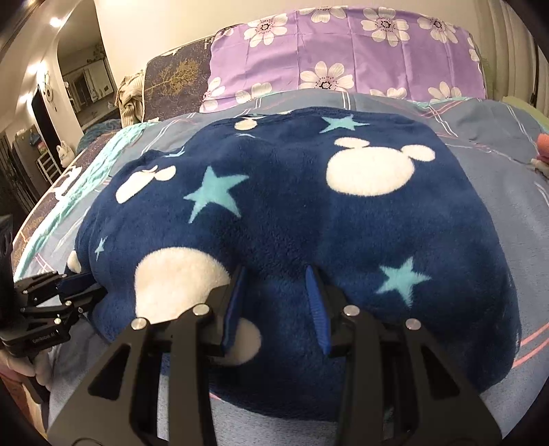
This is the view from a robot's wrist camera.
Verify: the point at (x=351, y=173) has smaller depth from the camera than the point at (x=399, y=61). Yes.
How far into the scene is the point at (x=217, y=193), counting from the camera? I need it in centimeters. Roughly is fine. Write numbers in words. Fifteen centimetres.
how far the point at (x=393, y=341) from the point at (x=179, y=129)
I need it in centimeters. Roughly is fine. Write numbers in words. Seventy-five centimetres.
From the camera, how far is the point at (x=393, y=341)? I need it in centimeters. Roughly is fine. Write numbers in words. Six centimetres.
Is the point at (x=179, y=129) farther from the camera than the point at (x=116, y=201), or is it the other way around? The point at (x=179, y=129).
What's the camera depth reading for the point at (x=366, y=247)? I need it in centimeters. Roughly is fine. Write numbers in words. Ten centimetres.
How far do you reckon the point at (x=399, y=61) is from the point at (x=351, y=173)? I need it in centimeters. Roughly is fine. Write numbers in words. Ninety-seven centimetres.
